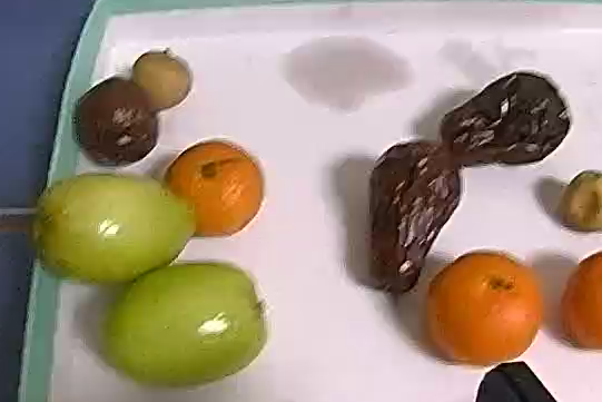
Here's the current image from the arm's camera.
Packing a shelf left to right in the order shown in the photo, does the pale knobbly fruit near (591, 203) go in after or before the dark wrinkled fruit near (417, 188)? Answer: after
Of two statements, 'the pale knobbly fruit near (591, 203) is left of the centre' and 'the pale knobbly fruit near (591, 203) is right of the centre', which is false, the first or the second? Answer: the first
